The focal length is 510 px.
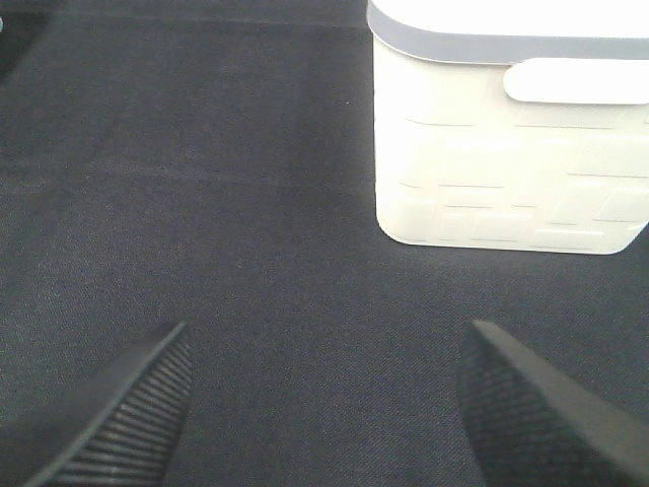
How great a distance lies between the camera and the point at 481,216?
353 millimetres

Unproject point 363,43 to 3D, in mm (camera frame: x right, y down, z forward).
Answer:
(46, -215, 600)

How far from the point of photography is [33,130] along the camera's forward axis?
0.510m

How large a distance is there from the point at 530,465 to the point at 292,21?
0.630m

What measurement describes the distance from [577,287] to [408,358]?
13.9cm

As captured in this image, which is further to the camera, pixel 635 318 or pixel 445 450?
pixel 635 318

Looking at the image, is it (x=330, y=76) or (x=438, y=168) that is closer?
(x=438, y=168)

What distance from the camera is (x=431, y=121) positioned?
28.3cm

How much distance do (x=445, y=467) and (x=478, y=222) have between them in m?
0.160

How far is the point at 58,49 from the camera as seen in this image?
0.616m

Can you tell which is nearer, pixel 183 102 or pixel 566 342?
pixel 566 342

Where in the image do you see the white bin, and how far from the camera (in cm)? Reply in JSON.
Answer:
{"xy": [487, 172], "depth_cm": 31.4}

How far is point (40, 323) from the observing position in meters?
0.364

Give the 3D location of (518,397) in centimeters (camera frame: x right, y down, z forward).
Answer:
(3.5, 3.1, 9.1)

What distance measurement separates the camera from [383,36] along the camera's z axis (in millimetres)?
251

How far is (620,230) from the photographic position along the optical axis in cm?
35.1

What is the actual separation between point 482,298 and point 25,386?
1.032 feet

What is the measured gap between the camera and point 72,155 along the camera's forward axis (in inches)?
18.98
